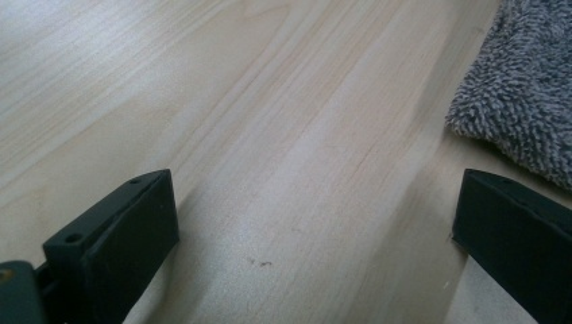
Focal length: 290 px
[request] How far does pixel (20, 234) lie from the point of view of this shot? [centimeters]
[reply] That's 9.9 centimeters.
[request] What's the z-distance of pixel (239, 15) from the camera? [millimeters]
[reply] The depth is 148 millimeters.
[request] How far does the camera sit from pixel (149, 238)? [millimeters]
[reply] The depth is 70 millimeters.
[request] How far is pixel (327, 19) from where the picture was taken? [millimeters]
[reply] Depth: 148 millimeters.
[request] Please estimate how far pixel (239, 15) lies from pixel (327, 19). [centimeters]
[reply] Just about 4.5 centimeters.
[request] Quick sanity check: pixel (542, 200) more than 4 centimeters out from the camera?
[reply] yep
